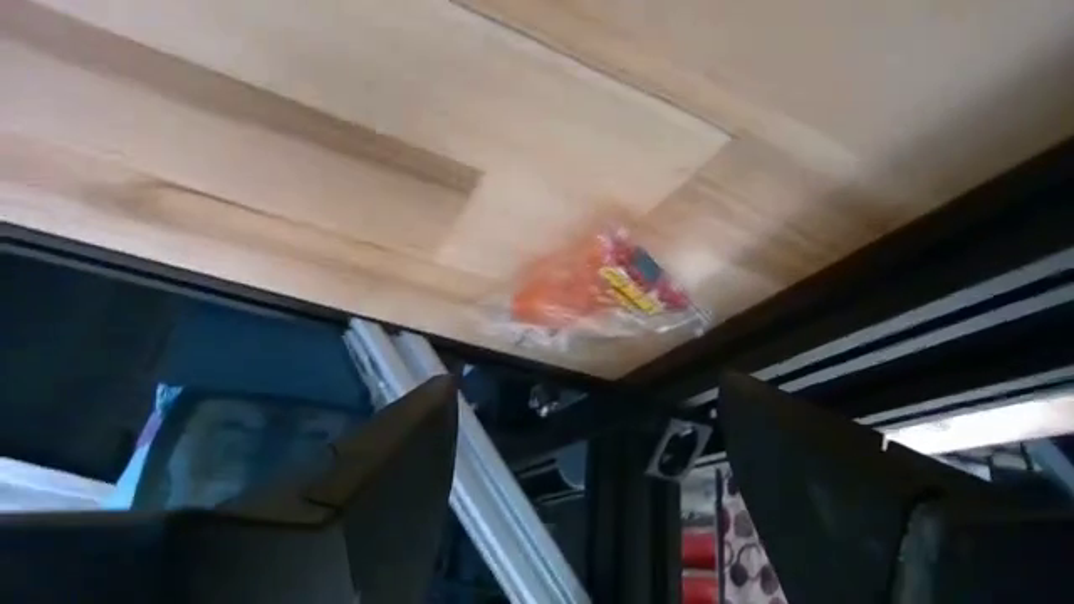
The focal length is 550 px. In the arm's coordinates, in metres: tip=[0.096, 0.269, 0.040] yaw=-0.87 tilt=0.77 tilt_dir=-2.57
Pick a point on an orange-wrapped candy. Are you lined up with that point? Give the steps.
Orange-wrapped candy: pixel (599, 289)
Where the gripper would land if lowered vertically: (615, 242)
Offset right in the picture ≈ -0.002 m
Offset up in the picture ≈ -0.021 m
Picture right, in the arm's axes = (cos(yaw), sin(yaw)) = (cos(-0.87), sin(-0.87)) = (0.645, -0.764)
Picture up, in the arm's axes = (-sin(yaw), cos(yaw)) = (0.764, 0.645)
Move = offset right * picture right + offset up * picture up = -0.002 * (0.645, -0.764) + (-0.021) * (0.764, 0.645) = (-0.017, -0.012) m
Target = tip + move = (0.096, 0.269) + (-0.017, -0.012) = (0.079, 0.257) m
Distance to move = sqrt((-0.017)^2 + (-0.012)^2) = 0.021 m
Lined up (within 0.02 m)? 0.021 >= 0.02, so no
